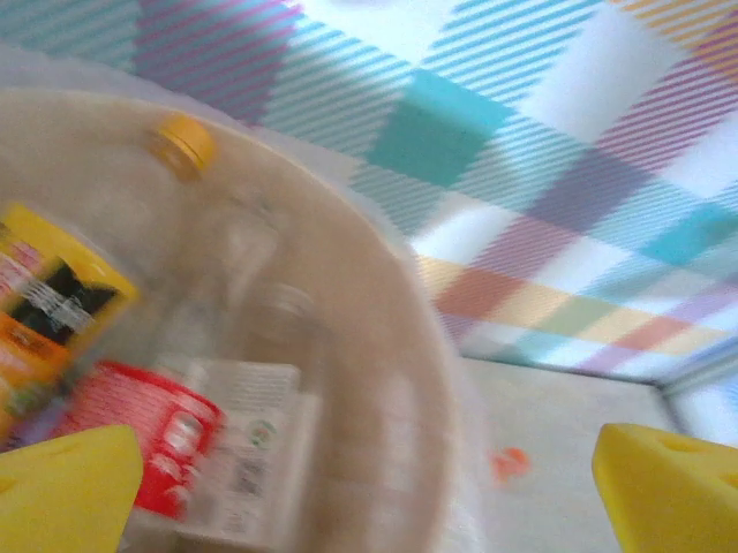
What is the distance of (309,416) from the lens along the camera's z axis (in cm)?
23.9

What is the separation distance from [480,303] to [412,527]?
0.416m

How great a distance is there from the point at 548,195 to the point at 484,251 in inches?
3.52

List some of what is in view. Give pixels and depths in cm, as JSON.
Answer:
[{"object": "plastic bottles", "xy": [280, 336], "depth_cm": 27.4}]

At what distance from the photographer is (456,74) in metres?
0.319

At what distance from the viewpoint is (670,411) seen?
2.788ft

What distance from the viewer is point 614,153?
0.393m

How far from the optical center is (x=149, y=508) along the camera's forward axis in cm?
16.6

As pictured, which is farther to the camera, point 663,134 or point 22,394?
point 663,134

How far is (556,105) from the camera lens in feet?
1.142

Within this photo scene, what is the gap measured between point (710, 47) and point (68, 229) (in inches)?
16.61

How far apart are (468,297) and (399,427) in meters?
0.358

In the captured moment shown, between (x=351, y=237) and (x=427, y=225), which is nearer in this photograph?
(x=351, y=237)

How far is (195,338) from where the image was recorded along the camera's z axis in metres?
0.253

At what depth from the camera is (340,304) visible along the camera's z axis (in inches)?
10.58

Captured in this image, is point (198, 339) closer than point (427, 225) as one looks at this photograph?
Yes

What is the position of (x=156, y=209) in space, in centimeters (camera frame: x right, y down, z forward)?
(-9.9, -3.3, 21.6)

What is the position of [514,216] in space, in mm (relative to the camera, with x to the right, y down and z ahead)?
(150, -61, 446)
